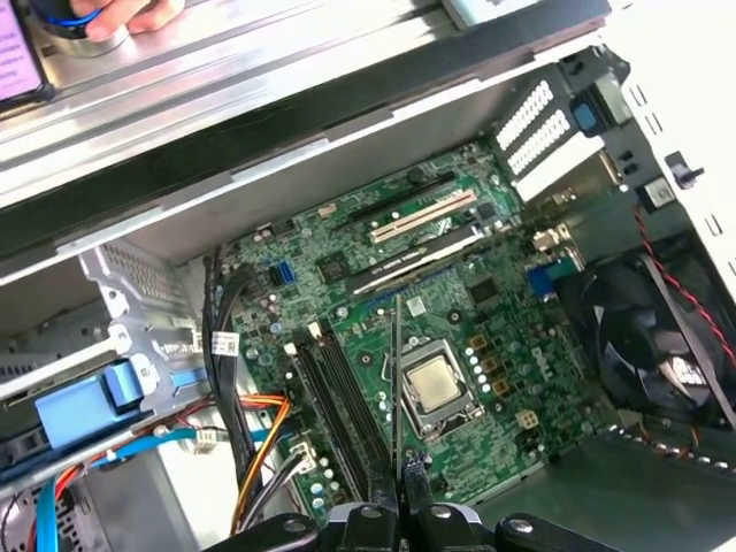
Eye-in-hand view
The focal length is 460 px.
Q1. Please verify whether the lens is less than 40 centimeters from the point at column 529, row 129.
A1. yes

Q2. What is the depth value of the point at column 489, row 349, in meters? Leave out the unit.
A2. 0.346

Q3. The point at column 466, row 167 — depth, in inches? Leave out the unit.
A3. 14.4

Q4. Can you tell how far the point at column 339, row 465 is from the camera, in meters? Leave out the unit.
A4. 0.313

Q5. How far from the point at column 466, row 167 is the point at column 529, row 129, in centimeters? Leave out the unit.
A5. 6.5

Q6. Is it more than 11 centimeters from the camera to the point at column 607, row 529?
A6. yes

